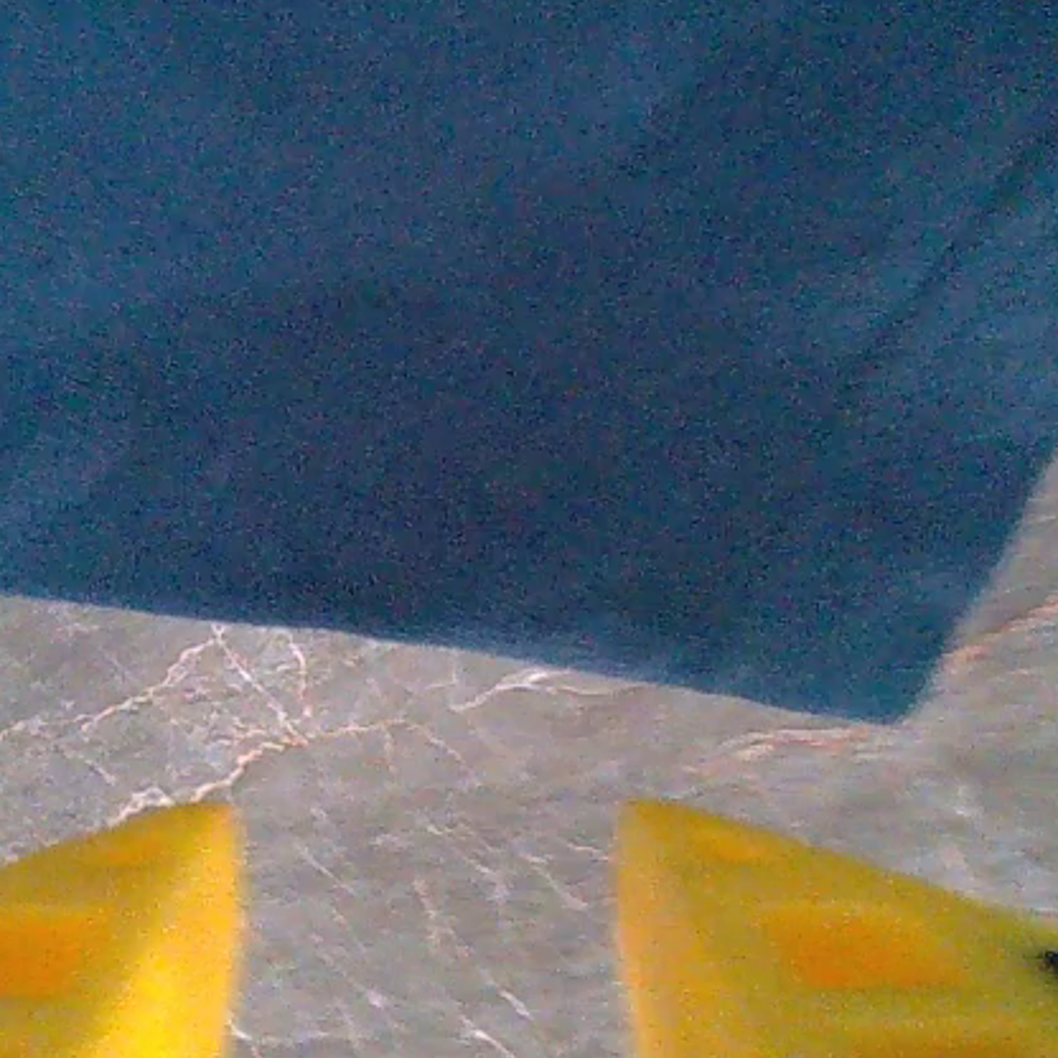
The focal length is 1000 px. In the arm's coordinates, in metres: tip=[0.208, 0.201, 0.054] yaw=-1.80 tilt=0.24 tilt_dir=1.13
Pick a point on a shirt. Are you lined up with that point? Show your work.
Shirt: at (364, 202)
Going straight down, the gripper lands at: (498, 626)
Gap right in the picture ≈ -0.017 m
Gap up in the picture ≈ 0.054 m
Picture right, in the arm's axes = (cos(yaw), sin(yaw)) = (cos(-1.80), sin(-1.80)) = (-0.227, -0.974)
Picture up, in the arm's axes = (-sin(yaw), cos(yaw)) = (0.974, -0.227)
Move = gap right × picture right + gap up × picture up = -0.017 × (-0.227, -0.974) + 0.054 × (0.974, -0.227) = (0.056, 0.004) m
Target = tip + move = (0.208, 0.201) + (0.056, 0.004) = (0.264, 0.205) m
Length of the move = √(0.056² + 0.004²) = 0.056 m
Lined up (within 0.02 m)? 0.056 ≥ 0.02, so no
